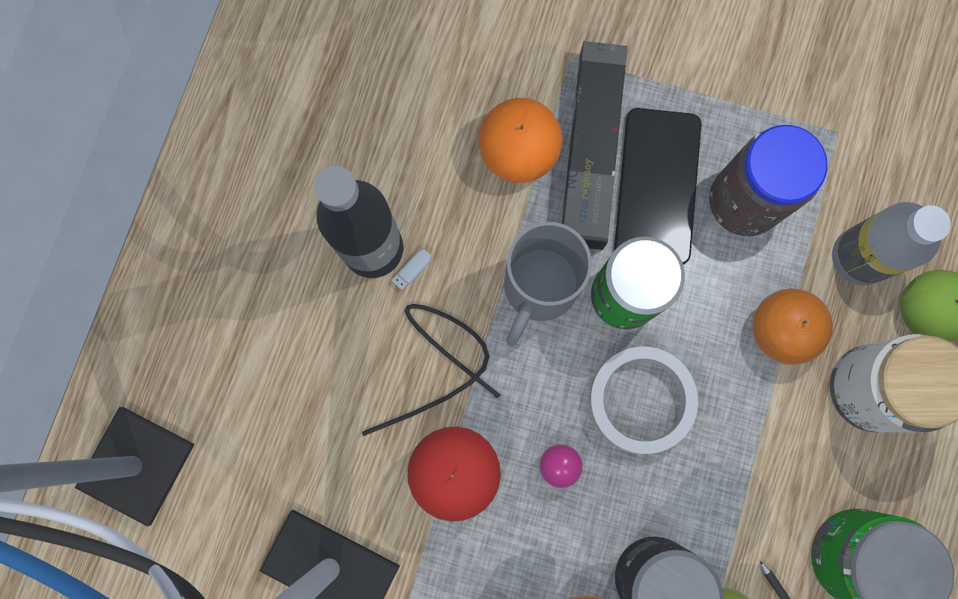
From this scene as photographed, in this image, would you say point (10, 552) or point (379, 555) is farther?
point (379, 555)

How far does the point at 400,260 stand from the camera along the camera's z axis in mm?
910

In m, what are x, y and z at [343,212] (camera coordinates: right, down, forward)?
(-0.102, -0.065, 0.706)

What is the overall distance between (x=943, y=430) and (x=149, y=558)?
0.707m

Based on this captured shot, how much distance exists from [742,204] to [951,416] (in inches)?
9.56

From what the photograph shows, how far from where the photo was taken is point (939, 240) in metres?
0.798

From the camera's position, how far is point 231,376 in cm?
89.8

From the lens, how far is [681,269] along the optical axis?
0.786 metres

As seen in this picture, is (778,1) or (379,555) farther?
(778,1)

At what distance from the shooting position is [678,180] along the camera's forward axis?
2.993ft

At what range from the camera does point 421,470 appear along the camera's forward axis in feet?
2.676

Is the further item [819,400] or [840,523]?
[819,400]

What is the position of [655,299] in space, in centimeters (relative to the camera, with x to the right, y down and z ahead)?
(14.6, 0.0, 78.2)

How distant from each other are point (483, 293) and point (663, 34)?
12.46 inches

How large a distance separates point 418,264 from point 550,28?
0.274 metres

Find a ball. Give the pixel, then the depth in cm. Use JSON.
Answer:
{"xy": [560, 466], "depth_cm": 84.4}

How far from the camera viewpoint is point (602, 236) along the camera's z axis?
87.5 centimetres

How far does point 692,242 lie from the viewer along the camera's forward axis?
2.993 ft
